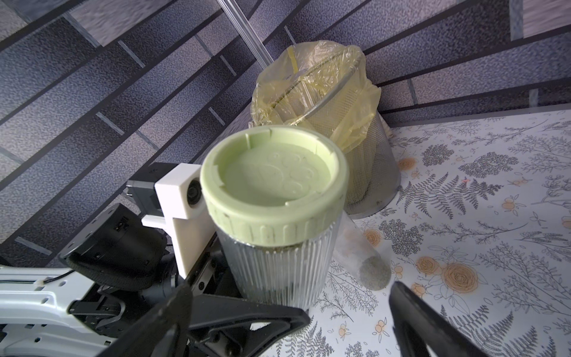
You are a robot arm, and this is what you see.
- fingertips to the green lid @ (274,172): 2 inches
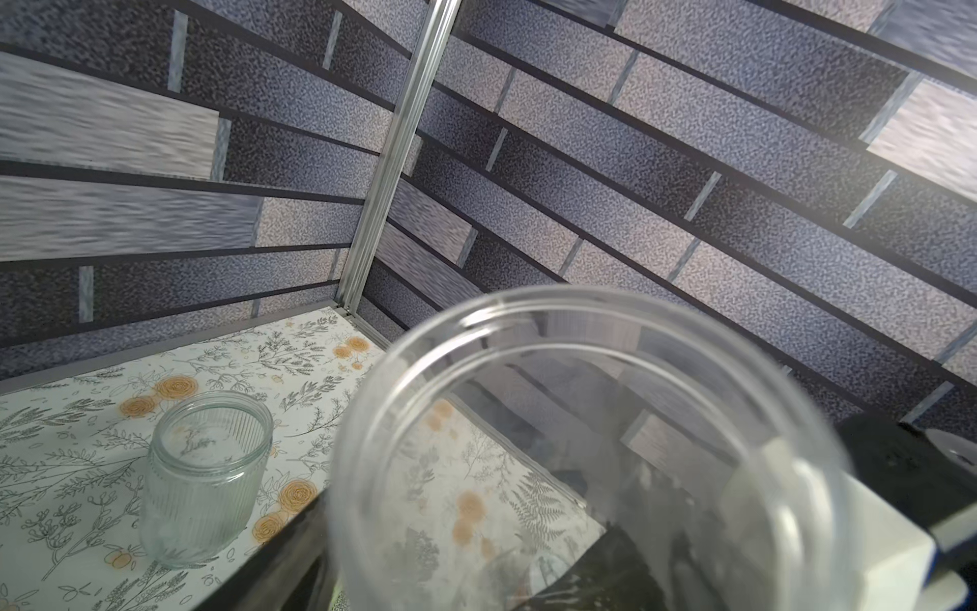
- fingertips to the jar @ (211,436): 11 inches
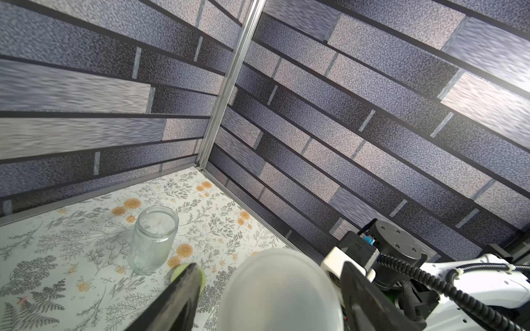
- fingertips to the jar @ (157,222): 14 inches
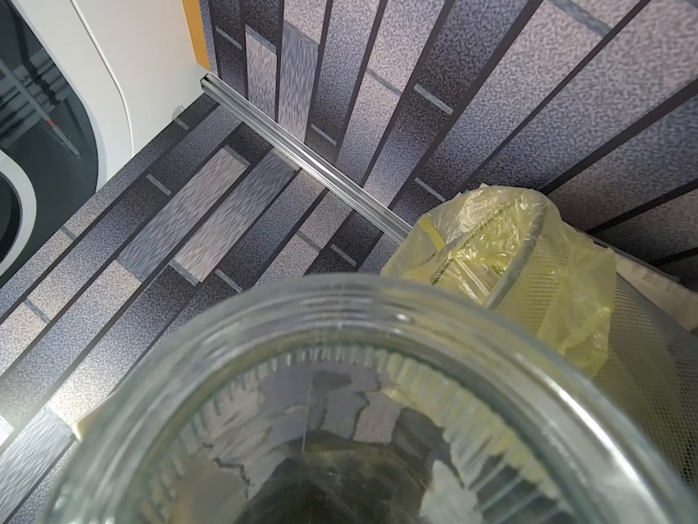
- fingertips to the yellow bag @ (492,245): 17 inches
